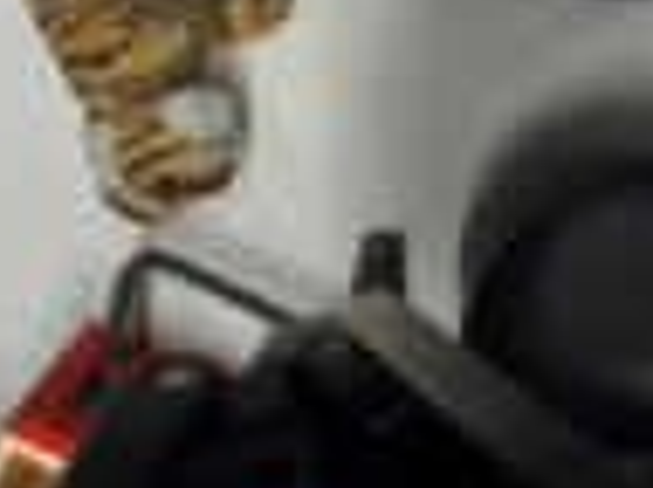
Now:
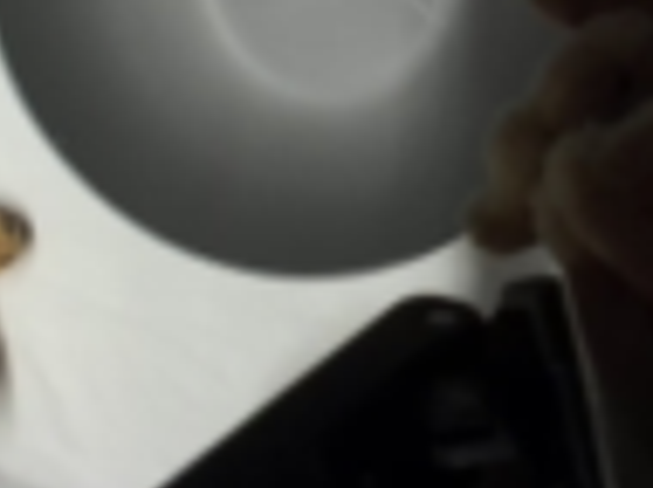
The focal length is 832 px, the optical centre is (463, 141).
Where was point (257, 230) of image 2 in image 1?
out of view
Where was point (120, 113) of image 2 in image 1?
out of view
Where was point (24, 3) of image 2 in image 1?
out of view
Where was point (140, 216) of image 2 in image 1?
out of view
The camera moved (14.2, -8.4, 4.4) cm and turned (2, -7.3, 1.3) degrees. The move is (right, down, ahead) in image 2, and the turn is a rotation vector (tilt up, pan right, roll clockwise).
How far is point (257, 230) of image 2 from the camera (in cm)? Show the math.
Same point in image 1: out of view, so can't triangulate
Depth ~ 26.3 cm
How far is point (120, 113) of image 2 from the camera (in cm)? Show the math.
Same point in image 1: out of view, so can't triangulate
Depth ~ 27.0 cm
